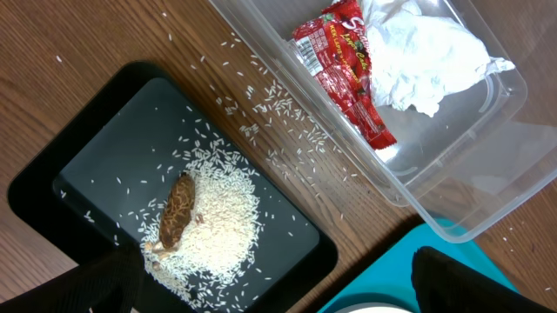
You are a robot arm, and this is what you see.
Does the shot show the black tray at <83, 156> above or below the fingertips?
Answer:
In the shot, the black tray at <83, 156> is above the fingertips.
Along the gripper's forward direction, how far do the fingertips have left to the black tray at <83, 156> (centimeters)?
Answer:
The black tray at <83, 156>: 18.2 cm.
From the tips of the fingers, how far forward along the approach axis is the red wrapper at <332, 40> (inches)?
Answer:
The red wrapper at <332, 40> is 7.7 in ahead.
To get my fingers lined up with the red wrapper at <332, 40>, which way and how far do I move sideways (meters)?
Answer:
Should be 0.045 m to the right.
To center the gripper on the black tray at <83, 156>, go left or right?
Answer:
I'm going with left.
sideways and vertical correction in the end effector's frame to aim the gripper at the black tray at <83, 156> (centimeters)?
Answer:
The gripper should go 19.7 cm to the left and 5.1 cm down.
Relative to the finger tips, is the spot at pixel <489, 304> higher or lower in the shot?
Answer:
The spot at pixel <489, 304> is lower in the shot.
